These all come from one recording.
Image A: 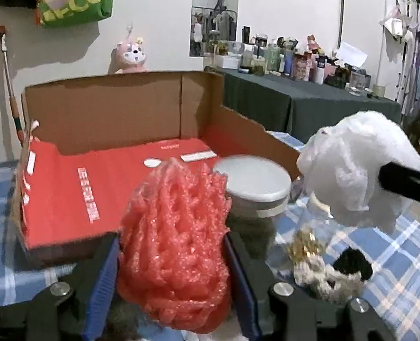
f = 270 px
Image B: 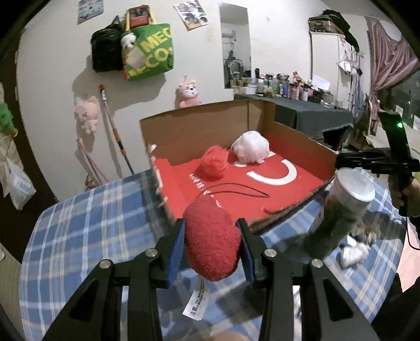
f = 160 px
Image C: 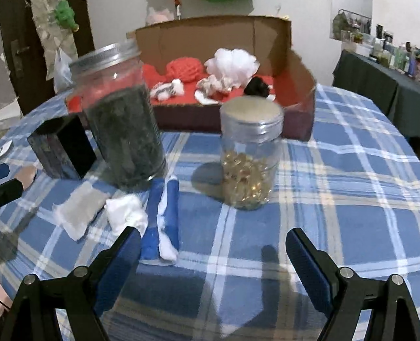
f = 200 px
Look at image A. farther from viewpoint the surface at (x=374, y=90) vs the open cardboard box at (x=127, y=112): the surface at (x=374, y=90)
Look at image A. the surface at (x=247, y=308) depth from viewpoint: 3.0 in
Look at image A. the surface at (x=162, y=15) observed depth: 46.3 in
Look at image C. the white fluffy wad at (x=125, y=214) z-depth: 5.4 in
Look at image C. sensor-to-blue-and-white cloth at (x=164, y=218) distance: 5.5 in
